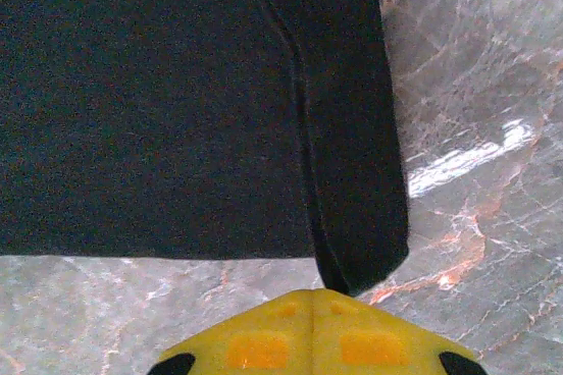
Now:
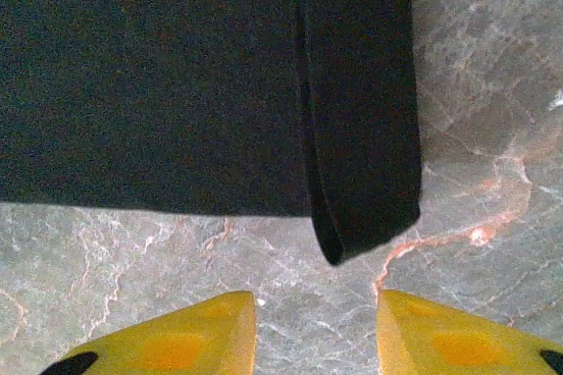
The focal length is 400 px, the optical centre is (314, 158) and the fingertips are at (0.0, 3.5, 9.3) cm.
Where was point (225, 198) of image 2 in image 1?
[228, 244]
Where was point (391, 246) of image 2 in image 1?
[371, 292]
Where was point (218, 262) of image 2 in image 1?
[216, 313]
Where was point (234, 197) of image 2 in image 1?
[236, 242]
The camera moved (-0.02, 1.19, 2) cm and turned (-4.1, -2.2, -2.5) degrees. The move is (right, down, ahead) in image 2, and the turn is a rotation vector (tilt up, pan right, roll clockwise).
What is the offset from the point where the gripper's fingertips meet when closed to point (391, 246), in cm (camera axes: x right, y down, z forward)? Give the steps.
Same point in image 1: (371, 292)
Lens distortion: small, but the parallax is too slight for a reliable depth
Estimated depth ≈ 13.4 cm
Right of the camera = (x - centre x) × depth / focal length = (391 - 314) × 13.4 / 400 = 2.6 cm
Down from the camera = (y - centre y) × depth / focal length = (246 - 158) × 13.4 / 400 = 2.9 cm
From the fingertips = (right, down, depth) - fingertips = (2.6, 2.9, 13.4) - (0.0, 3.5, 9.3) = (2.6, -0.6, 4.1) cm
Is that point where the fingertips would close? no
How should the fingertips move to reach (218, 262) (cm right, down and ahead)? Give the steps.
Same point in image 1: (216, 313)
Lens distortion: small
Without the rotation = (216, 313) rotated by (4.1, 2.2, 2.5) degrees = (228, 276)
Shift in y = 276 - 262 = 14 px
Pixels from centre = 276 - 158 = 118 px
Depth = (focal length × move down - pixels from centre × move ahead) / shift = (400 × 1.19 - 118 × 2) / 14 = (476 - 236) / 14 = 240 / 14 = 17.1 cm
Right of the camera = (x - centre x) × depth / focal length = (218 - 314) × 17.1 / 400 = -4.1 cm
Down from the camera = (y - centre y) × depth / focal length = (262 - 158) × 17.1 / 400 = 4.4 cm
From the fingertips = (right, down, depth) - fingertips = (-4.1, 4.4, 17.1) - (0.0, 3.5, 9.3) = (-4.1, 0.9, 7.8) cm
Is that point where the fingertips would close? no
